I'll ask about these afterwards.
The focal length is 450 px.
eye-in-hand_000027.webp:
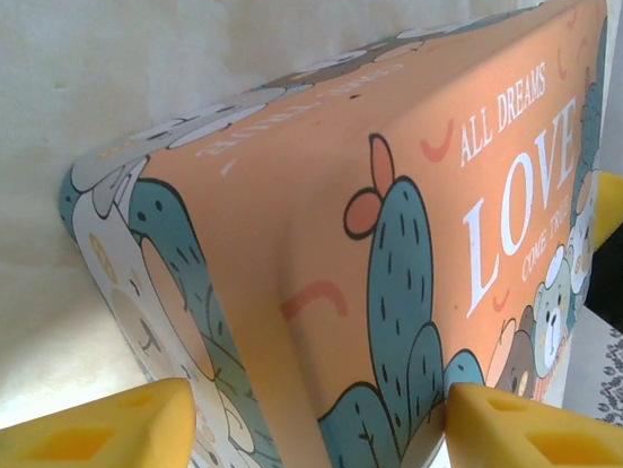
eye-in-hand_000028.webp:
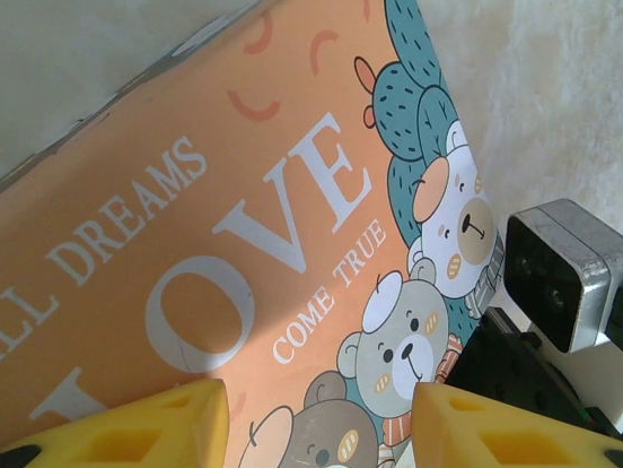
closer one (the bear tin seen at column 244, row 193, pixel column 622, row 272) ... bear tin seen at column 244, row 193
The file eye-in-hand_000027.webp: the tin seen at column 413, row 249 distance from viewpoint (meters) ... 0.070
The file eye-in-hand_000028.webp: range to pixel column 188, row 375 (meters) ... 0.088
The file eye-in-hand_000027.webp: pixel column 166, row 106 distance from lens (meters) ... 0.114
